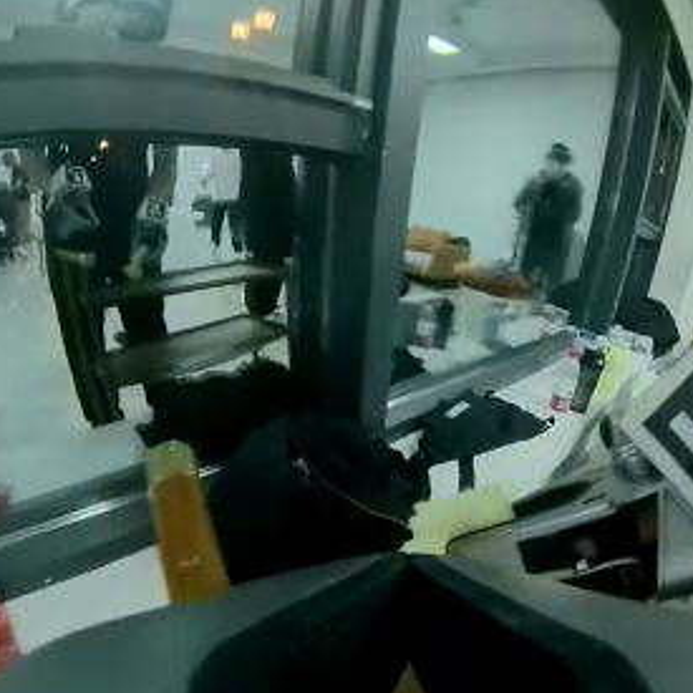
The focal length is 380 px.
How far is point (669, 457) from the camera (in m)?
0.14
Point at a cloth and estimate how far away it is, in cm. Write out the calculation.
Pixel: (452, 520)
Edges: (413, 534), (512, 507)
Size in the image = √((512 − 413)² + (534 − 507)²) = 103 px
Real size ≈ 6.2 cm
Depth = focal length × real size / size in the image = 380 × 6.2 / 103 = 22.9 cm
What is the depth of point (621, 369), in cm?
123.0
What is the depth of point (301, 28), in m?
0.51
